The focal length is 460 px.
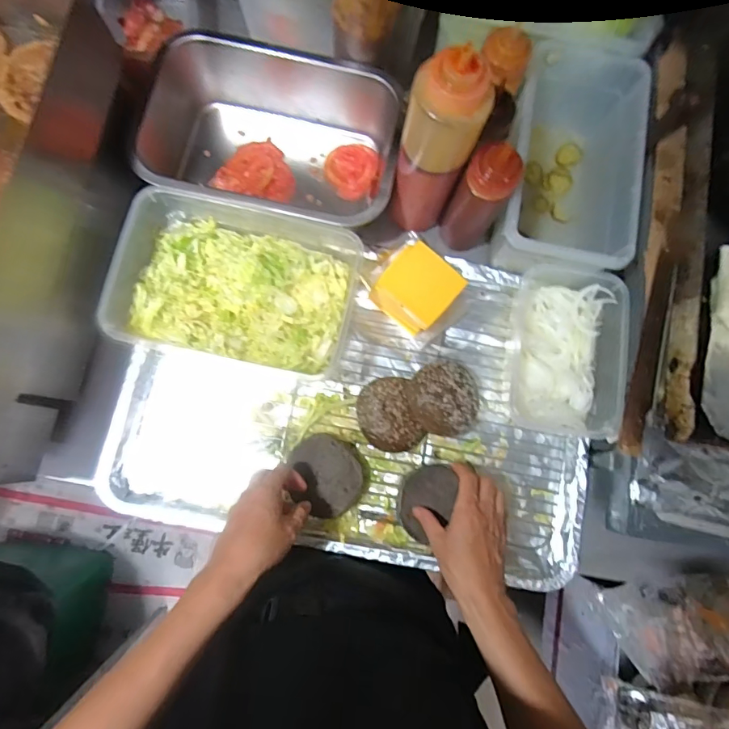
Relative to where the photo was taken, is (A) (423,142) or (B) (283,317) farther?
(B) (283,317)

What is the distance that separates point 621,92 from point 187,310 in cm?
59.8

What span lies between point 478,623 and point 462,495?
12.4 centimetres

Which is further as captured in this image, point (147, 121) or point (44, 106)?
point (147, 121)

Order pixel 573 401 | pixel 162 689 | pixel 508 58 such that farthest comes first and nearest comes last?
pixel 573 401
pixel 508 58
pixel 162 689

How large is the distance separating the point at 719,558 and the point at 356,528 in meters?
0.425

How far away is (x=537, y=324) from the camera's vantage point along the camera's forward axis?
0.584 meters

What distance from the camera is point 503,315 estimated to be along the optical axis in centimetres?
61.8

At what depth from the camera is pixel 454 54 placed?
0.390 meters

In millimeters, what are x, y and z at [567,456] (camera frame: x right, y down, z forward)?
(262, 118, 592)

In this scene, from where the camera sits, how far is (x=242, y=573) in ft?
1.328

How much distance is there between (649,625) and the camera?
0.526 m

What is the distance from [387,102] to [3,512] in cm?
134.3

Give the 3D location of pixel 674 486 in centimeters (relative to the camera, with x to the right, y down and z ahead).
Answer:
(33.8, 13.3, 50.1)

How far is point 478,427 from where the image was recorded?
60.2 cm

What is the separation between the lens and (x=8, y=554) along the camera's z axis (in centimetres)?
113.8

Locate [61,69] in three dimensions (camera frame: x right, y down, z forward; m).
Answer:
(-0.264, -0.257, 0.399)

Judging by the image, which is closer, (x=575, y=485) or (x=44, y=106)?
(x=44, y=106)

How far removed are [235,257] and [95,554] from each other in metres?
1.009

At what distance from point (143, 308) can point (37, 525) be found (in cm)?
100.9

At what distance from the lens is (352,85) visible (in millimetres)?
585

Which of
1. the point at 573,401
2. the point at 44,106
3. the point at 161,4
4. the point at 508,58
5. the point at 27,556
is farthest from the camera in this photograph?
the point at 27,556

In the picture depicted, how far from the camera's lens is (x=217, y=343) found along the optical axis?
1.781 ft
